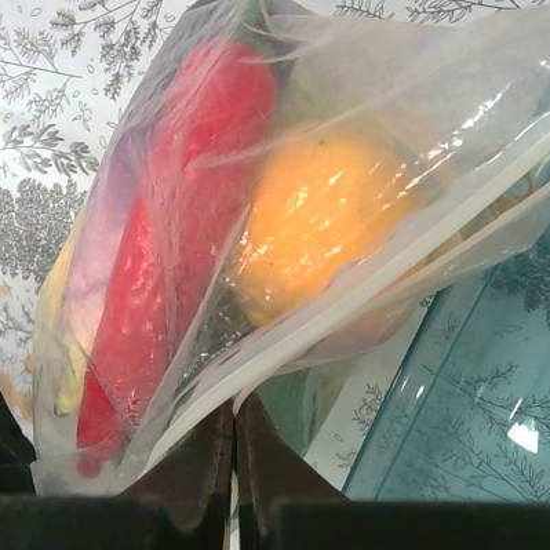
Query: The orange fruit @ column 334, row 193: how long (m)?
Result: 0.060 m
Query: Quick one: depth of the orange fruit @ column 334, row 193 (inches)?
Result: 6.1 in
